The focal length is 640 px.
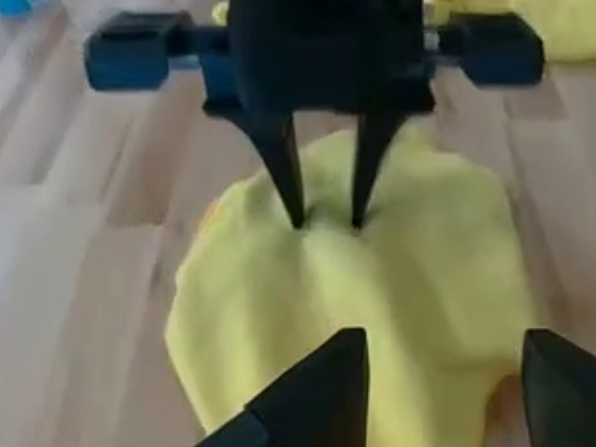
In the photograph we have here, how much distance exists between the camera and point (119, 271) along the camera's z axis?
396 mm

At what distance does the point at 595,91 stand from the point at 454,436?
0.305 metres

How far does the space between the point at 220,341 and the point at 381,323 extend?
0.252 feet

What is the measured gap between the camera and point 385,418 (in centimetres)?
25.8

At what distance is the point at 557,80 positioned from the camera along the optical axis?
45.3 cm

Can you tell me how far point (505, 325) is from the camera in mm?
272

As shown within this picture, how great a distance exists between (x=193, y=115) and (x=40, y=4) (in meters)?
0.245

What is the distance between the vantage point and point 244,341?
0.295 metres

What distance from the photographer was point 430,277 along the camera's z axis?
0.966ft

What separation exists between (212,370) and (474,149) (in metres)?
0.229

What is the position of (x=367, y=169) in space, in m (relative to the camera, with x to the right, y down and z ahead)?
(0.032, -0.025, 0.291)

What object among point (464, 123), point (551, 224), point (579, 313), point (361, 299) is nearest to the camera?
point (361, 299)

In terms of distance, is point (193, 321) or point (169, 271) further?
point (169, 271)

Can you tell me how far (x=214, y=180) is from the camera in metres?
0.437

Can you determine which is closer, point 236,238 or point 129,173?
point 236,238

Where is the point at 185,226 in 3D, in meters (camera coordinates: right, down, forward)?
(-0.068, 0.002, 0.412)

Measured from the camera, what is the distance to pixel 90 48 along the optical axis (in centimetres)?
26.3

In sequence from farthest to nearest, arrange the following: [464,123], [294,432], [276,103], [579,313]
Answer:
[464,123]
[579,313]
[276,103]
[294,432]

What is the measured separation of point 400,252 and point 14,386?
21.3cm

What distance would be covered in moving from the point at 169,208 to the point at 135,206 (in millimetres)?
23

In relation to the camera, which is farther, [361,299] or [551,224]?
[551,224]

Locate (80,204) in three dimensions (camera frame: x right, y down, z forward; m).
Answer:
(-0.139, -0.012, 0.443)

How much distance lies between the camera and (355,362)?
0.292 ft
